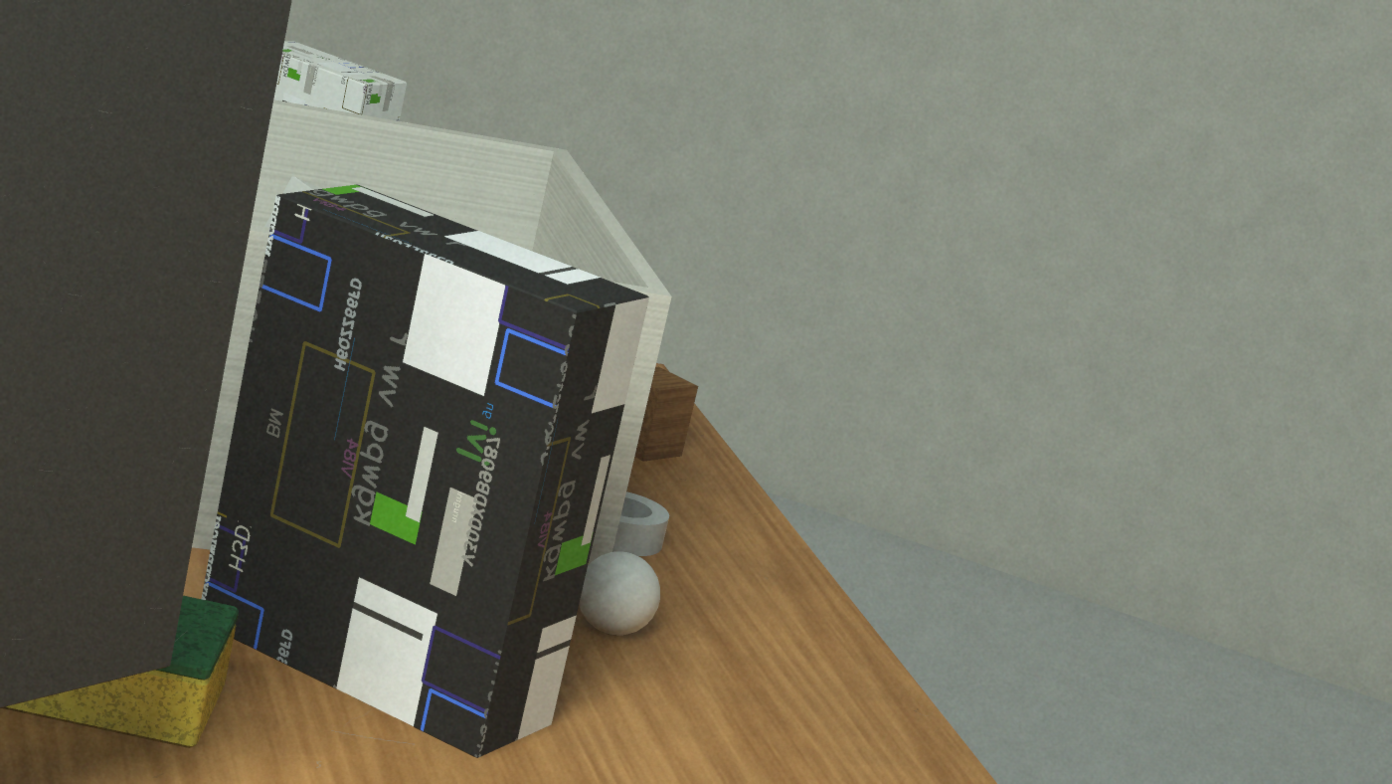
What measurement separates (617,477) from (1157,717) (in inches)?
101.86

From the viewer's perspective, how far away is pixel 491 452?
46.11 inches

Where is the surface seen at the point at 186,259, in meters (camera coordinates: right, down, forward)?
(-0.187, -0.049, 0.976)

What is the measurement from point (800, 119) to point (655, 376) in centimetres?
264.8

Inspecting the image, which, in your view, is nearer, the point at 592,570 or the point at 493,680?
the point at 493,680

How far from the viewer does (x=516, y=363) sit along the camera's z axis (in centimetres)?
115.8

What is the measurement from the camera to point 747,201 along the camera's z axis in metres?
4.328

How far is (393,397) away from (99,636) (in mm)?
224

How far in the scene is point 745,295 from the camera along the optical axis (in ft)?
14.310

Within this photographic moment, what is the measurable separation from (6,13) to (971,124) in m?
3.380

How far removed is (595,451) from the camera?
1.195 metres

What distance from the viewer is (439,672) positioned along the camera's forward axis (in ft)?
3.947

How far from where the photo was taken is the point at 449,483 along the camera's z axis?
118.5cm

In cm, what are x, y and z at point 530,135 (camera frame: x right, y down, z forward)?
(-27.6, -42.6, 443.7)

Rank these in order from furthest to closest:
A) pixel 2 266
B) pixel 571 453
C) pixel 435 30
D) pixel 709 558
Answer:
1. pixel 435 30
2. pixel 709 558
3. pixel 571 453
4. pixel 2 266

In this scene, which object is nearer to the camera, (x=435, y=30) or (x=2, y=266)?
(x=2, y=266)

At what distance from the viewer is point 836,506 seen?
4.380 m

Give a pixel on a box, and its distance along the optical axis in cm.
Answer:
[420, 462], 119.2 cm
